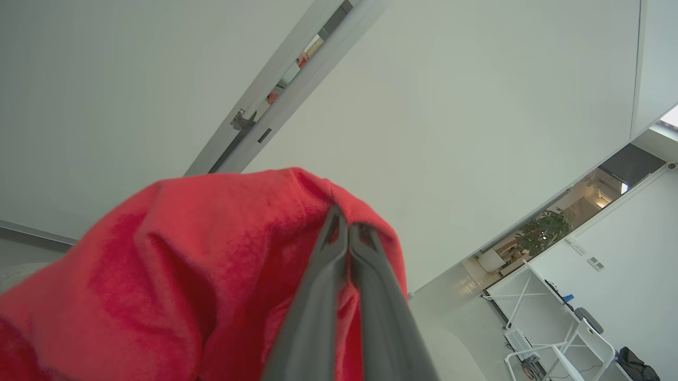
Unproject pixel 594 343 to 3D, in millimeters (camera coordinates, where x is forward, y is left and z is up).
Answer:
(1831, -1911, -1148)

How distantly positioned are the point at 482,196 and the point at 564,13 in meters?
0.51

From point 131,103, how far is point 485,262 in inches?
191.20

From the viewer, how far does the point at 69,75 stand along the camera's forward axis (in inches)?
13.60

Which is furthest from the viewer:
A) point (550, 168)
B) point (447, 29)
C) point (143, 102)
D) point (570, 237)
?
point (570, 237)

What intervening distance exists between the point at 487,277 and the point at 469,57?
431.9cm

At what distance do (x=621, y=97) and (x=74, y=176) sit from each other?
1.30 meters

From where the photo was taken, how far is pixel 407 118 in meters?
0.55

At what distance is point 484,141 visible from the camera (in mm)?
660

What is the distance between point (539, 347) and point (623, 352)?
733 millimetres

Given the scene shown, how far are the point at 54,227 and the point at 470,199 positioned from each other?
3.390ft

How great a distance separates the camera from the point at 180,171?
0.49 m

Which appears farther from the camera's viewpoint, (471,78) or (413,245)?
(413,245)

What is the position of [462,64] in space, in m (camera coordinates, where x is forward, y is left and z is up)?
(0.504, -0.244, 0.245)

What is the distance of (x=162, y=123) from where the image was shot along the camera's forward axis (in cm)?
42.7

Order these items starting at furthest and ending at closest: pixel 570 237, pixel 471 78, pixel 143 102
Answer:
pixel 570 237
pixel 471 78
pixel 143 102

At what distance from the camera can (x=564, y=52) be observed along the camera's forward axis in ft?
1.77

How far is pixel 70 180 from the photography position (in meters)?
0.44

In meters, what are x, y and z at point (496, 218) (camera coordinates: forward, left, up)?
(0.941, -0.575, -0.104)

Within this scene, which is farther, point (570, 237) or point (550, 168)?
point (570, 237)

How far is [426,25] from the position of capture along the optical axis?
17.19 inches

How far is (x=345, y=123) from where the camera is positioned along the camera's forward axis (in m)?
0.52
